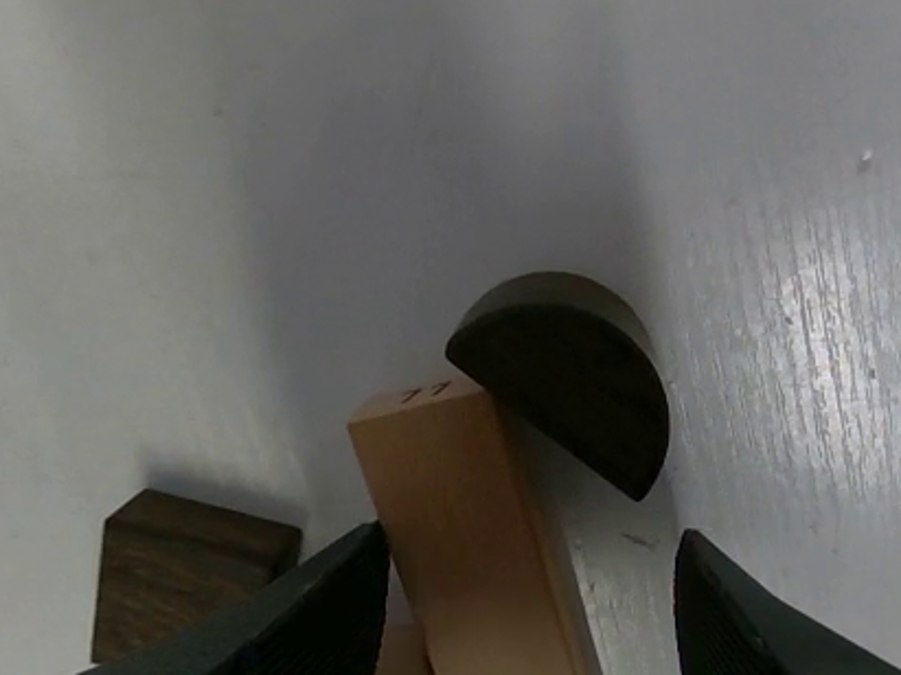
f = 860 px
Could you work out how far sideways the hand needs to shift to line up with the dark brown block near (180, 557)? (Unit: cm)
5.8 centimetres left
teleop check: sideways distance from claw to the long tan block near (492, 597)? (Unit: cm)
0.5 centimetres left
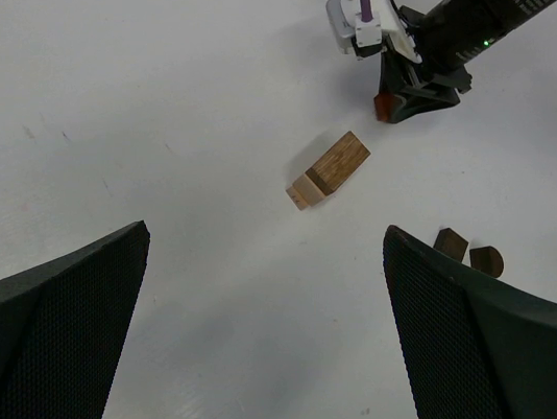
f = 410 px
Could you work out how far sideways the hand needs to shift to line up with the dark brown block near (451, 243)? (Unit: cm)
18.9 centimetres right
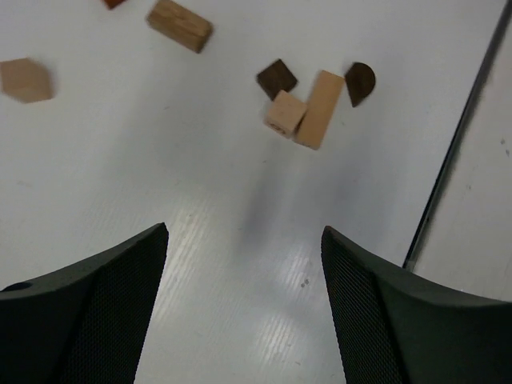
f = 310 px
Could you work out how far sideways the hand needs to shift to line up with the dark brown block near (274, 79)? (Unit: cm)
2.3 centimetres right
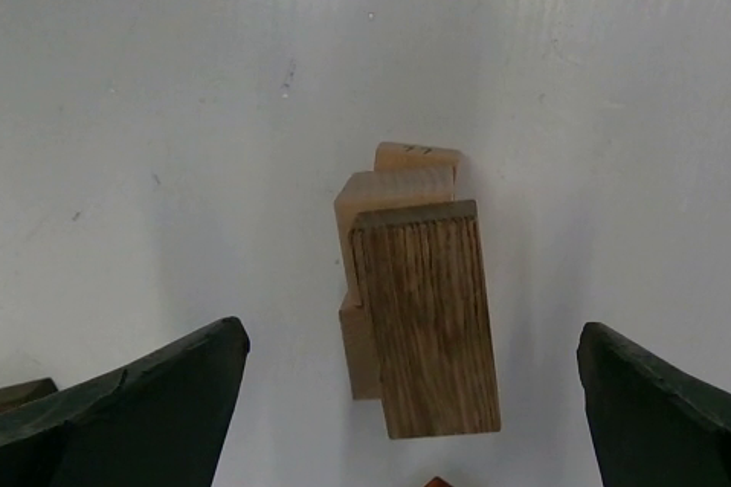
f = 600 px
Could you work out how far sideways the hand needs to shift to line up with the light tan block near (354, 325)? (Unit: cm)
1.4 centimetres left
